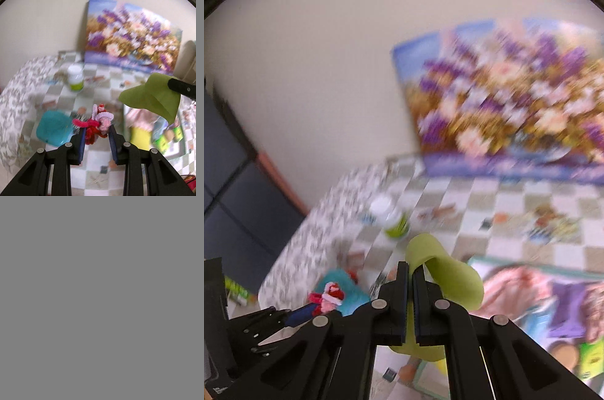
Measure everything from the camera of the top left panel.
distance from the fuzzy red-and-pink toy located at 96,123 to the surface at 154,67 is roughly 55.1 cm
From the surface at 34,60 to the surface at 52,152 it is 71.2 cm.
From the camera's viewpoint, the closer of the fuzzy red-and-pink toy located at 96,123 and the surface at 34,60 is the fuzzy red-and-pink toy located at 96,123.
